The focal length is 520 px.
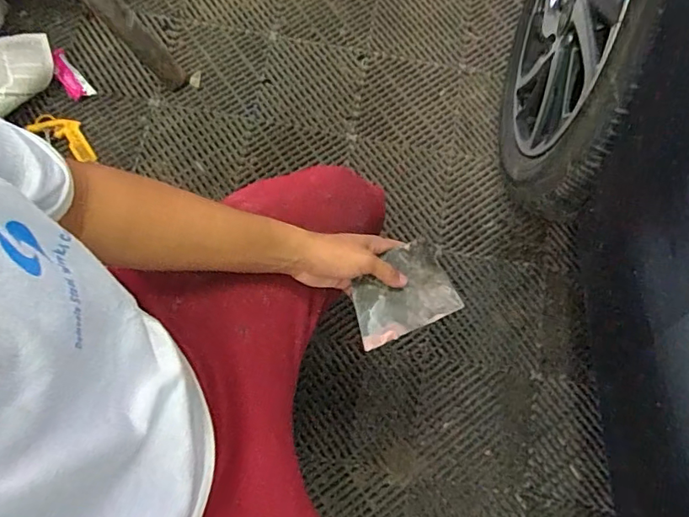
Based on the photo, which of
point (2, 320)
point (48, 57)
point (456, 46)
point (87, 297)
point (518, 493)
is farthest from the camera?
point (456, 46)

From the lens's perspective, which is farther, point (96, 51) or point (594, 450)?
point (96, 51)

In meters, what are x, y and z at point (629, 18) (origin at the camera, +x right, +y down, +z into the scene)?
(0.316, -0.266, 0.581)

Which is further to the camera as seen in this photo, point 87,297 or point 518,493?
point 518,493

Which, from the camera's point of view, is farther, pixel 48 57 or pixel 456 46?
pixel 456 46

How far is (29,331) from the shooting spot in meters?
0.296

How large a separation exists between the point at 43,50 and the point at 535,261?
3.329ft

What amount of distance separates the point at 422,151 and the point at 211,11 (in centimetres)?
54.1

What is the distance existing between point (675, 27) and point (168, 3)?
95.1 centimetres

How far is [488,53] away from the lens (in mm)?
1103

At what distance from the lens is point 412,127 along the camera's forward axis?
105.7cm

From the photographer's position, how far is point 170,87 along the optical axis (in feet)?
3.454

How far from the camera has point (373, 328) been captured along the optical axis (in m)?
0.603

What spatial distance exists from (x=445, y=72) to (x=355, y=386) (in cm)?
66.4

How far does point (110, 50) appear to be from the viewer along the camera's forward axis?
3.456 ft

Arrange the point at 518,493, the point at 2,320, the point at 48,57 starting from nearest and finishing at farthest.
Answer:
the point at 2,320
the point at 518,493
the point at 48,57

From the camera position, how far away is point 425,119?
1.063 m

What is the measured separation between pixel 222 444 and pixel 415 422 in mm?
434

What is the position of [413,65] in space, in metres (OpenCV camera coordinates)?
(0.143, -0.404, 1.094)

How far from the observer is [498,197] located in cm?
102.6

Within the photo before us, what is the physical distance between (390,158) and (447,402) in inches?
18.70

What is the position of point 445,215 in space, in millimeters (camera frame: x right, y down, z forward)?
(196, -82, 1011)

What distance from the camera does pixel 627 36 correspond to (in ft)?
1.907
